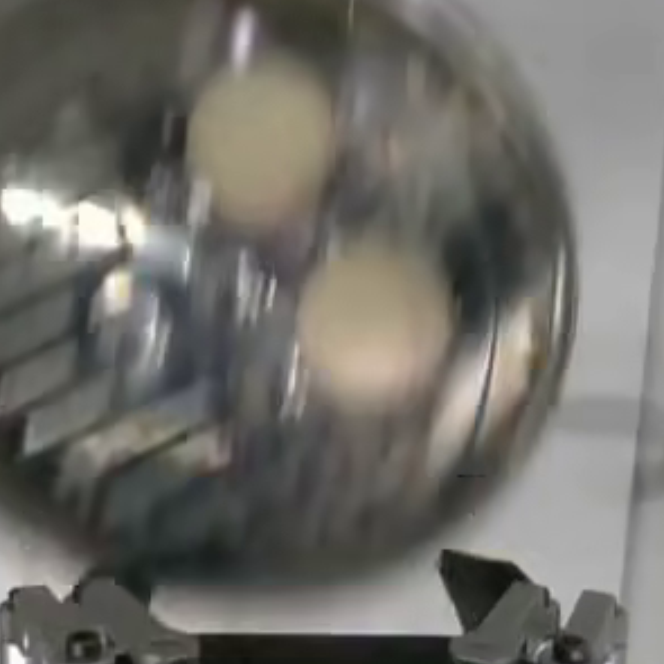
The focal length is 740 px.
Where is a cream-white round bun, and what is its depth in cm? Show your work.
Pixel: (262, 120)
Edge pixels: (261, 57), (261, 228)
Span in the image = 228 - 57 = 171 px
Physical span: about 8.2 cm
Depth = focal length * physical span / span in the image = 740 * 8.2 / 171 = 35.5 cm
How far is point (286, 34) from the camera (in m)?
0.35
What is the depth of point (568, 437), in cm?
53.8
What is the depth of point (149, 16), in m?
0.35
